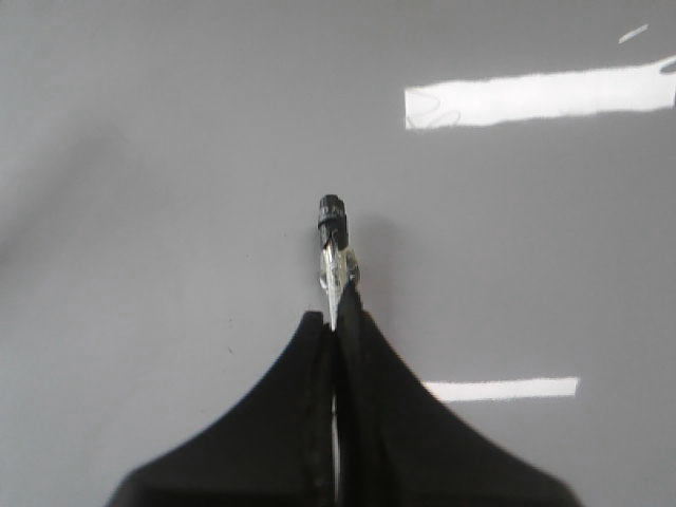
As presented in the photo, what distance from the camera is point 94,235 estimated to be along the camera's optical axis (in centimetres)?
41.1

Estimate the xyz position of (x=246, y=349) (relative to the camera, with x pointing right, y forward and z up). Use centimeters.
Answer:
(-6.7, 37.5, -8.6)

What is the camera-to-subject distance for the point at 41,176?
431 mm

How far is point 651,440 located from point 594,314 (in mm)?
87

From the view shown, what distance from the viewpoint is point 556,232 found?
0.396 meters

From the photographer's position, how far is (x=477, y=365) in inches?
14.36

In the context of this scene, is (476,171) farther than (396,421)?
Yes

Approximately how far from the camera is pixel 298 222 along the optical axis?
0.407 meters

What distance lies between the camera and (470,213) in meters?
0.404

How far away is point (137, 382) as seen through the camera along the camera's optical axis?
14.60 inches

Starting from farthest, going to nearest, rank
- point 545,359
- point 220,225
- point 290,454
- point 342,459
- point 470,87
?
point 470,87, point 220,225, point 545,359, point 342,459, point 290,454

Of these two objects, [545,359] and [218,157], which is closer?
[545,359]

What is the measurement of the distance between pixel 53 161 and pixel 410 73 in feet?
1.017

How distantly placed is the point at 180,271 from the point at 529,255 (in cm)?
26.5

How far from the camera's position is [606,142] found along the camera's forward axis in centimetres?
42.0

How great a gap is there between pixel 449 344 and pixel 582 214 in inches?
5.74

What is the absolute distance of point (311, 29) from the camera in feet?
1.534

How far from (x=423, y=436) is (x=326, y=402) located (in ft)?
0.088

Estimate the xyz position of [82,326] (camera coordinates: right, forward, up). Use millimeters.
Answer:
(-190, 387, -72)

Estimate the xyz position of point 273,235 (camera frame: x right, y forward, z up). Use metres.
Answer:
(-0.051, 0.404, -0.004)

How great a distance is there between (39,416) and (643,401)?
1.364ft

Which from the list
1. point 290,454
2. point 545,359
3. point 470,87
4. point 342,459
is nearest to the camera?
point 290,454

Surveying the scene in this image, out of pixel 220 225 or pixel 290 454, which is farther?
pixel 220 225
